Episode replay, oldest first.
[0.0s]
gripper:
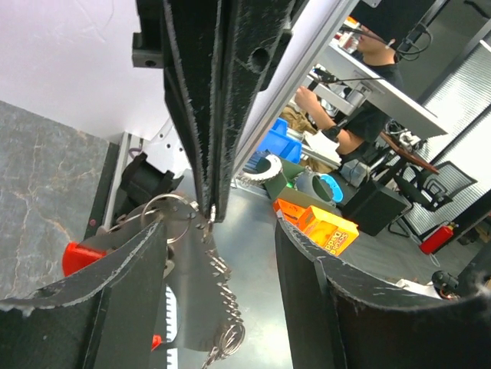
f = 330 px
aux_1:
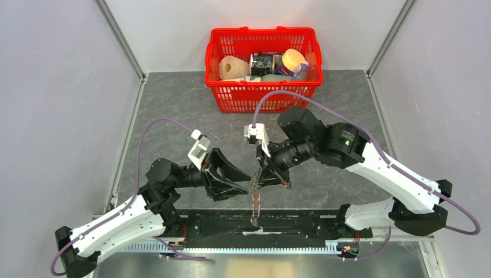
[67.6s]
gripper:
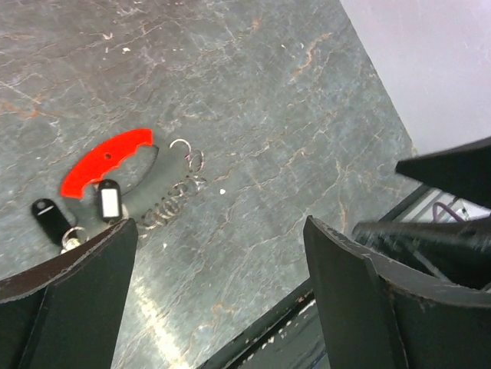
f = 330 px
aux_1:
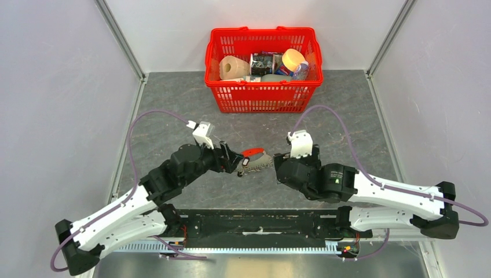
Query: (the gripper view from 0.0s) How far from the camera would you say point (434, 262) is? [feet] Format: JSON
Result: {"estimate_ft": 11.8}
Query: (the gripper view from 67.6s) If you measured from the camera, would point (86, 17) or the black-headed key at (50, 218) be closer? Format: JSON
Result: {"estimate": "black-headed key at (50, 218)"}
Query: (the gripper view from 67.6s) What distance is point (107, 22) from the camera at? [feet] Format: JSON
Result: {"estimate_ft": 1.2}
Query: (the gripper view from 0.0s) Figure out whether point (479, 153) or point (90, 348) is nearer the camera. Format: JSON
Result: {"estimate": "point (90, 348)"}
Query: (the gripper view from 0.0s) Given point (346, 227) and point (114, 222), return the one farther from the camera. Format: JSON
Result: {"estimate": "point (346, 227)"}
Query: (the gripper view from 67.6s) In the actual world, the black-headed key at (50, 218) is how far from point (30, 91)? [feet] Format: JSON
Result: {"estimate_ft": 0.4}
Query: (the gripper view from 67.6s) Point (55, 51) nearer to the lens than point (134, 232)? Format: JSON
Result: {"estimate": false}
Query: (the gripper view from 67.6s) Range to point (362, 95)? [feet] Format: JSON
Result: {"estimate_ft": 2.1}
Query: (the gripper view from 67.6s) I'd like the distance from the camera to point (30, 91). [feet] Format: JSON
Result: {"estimate_ft": 1.0}
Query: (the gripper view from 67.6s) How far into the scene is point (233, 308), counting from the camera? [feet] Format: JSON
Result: {"estimate_ft": 1.2}
